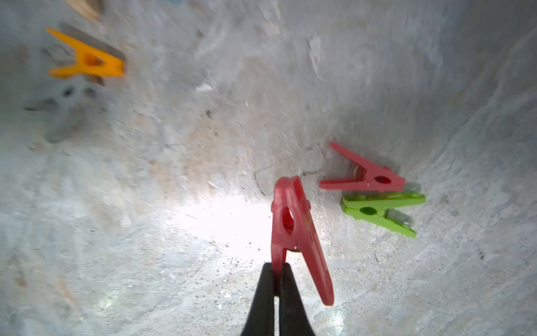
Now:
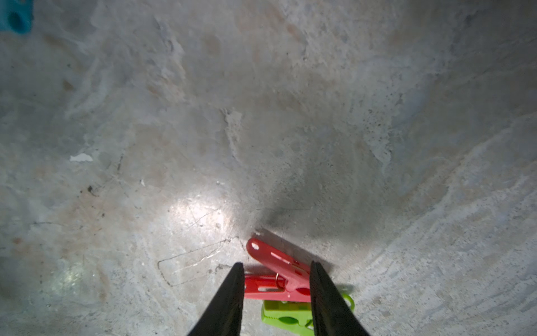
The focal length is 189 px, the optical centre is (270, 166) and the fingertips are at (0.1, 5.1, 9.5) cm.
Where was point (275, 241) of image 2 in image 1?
[349, 145]
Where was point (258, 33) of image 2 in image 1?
out of view
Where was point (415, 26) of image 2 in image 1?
out of view
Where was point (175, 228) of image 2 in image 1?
[269, 141]
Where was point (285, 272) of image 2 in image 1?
[363, 163]
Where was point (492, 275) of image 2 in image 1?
out of view
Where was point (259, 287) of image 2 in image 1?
[339, 183]
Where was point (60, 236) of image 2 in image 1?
[183, 155]
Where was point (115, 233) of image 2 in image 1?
[223, 149]
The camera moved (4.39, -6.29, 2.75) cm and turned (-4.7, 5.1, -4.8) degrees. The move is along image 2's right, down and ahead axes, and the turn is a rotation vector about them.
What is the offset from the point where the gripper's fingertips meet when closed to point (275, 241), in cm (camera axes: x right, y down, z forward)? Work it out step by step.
In image 1: (349, 145)
Lens distortion: small
Corrected for the turn = (349, 145) rotated by (4.7, -5.1, 4.8) degrees = (333, 136)
Parallax in y = 136 - 241 = -105 px
Pixels from centre = 136 - 166 = -30 px
Depth = (focal length * move down - pixels from centre * move ahead) / parallax = (189 * (-6.29) - (-30) * 2.75) / (-105) = (-1188.81 - (-82.5)) / (-105) = -1106.31 / (-105) = 10.5 cm
Right of the camera ~ 0.2 cm
Down from the camera ~ 4.0 cm
Offset = (right, down, depth) - fingertips = (0.2, 4.0, 10.5) - (0.1, 5.1, 9.5) = (0.1, -1.1, 1.0) cm
Between the fingers? maybe
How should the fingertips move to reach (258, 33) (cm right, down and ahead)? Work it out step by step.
In image 1: out of view, so can't triangulate
Estimated depth ~ 8.6 cm
Right of the camera ~ -0.6 cm
Down from the camera ~ -5.6 cm
Offset = (right, down, depth) - fingertips = (-0.6, -5.6, 8.6) - (0.1, 5.1, 9.5) = (-0.7, -10.7, -0.9) cm
Between the fingers? no
